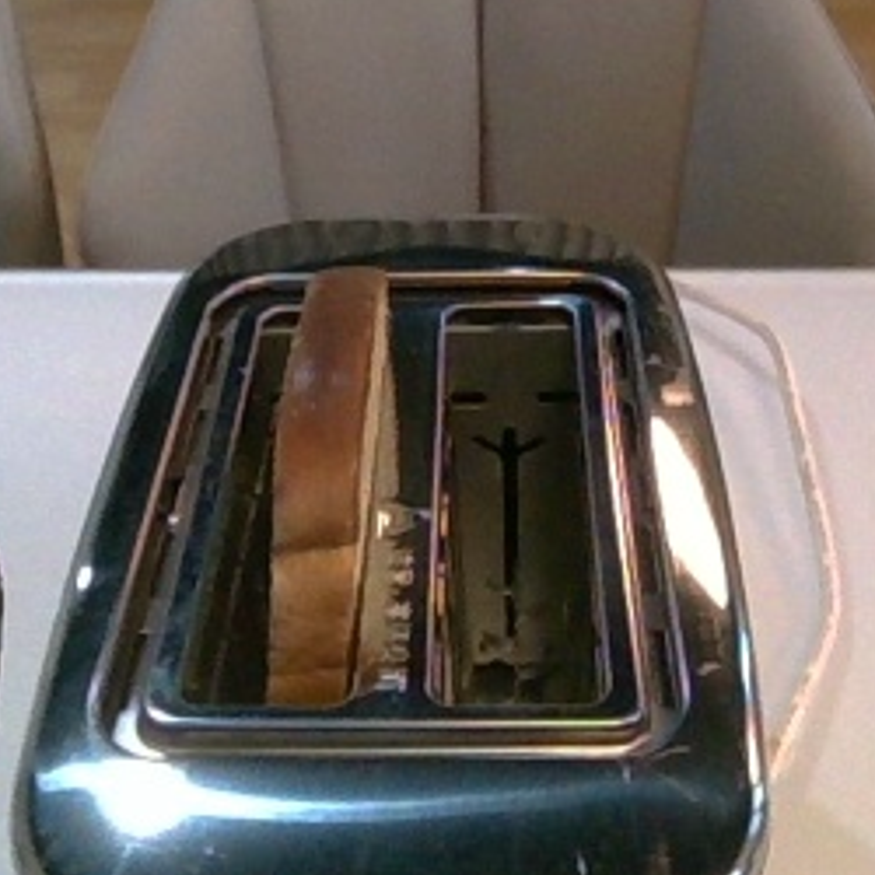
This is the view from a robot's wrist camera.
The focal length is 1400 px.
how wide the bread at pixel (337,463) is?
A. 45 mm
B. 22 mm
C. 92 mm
B. 22 mm
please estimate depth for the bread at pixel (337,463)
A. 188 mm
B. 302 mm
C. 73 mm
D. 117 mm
B. 302 mm
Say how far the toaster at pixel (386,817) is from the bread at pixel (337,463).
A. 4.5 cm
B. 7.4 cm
B. 7.4 cm
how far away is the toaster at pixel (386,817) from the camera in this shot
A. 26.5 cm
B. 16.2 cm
A. 26.5 cm
